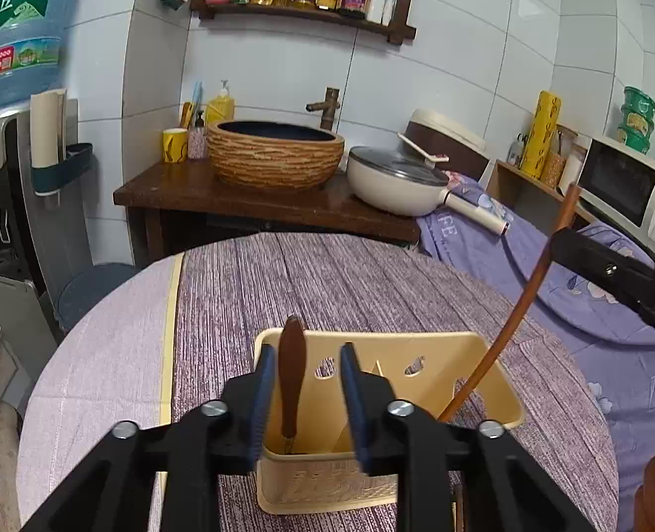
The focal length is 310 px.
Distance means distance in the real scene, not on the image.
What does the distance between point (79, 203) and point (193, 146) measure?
414 mm

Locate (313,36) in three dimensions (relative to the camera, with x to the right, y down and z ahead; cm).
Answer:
(-3.5, -79.3, 82.8)

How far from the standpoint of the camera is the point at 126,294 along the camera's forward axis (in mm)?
340

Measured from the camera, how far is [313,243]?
555 millimetres

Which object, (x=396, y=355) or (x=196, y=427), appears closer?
(x=196, y=427)

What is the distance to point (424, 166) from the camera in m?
0.780

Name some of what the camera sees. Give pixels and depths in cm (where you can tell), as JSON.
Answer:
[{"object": "stick", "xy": [523, 307]}, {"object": "round purple-clothed table", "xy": [359, 287], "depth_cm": 46.9}, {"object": "cream plastic utensil basket", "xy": [409, 351], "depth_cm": 17.5}, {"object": "white pan", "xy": [399, 183], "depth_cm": 68.8}, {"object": "woven basin", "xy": [275, 153], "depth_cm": 64.7}, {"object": "brown-handled utensil", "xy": [292, 366], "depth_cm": 13.6}]

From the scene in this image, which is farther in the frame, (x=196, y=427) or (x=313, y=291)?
(x=313, y=291)

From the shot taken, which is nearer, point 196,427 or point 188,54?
point 196,427

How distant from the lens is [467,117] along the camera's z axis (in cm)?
101.0

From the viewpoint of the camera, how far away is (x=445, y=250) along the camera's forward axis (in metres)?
0.742

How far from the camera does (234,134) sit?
634mm

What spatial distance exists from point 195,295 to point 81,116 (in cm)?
68.1

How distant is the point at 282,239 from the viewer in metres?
0.541

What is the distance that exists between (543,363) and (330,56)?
1063 mm

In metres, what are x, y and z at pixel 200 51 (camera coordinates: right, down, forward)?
(-0.435, -0.768, 0.811)

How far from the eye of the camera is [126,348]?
0.899ft

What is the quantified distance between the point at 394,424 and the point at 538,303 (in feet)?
2.491
